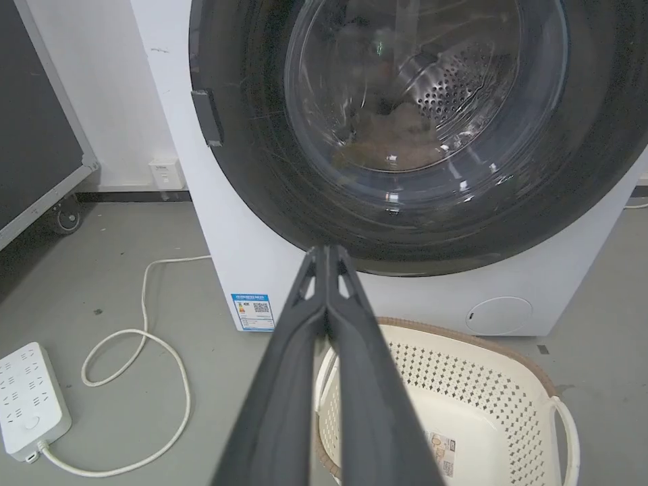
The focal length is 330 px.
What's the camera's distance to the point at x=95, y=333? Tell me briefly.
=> Measured from the camera, the point at x=95, y=333 is 747 millimetres away.
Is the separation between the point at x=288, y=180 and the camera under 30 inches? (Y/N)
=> Y.
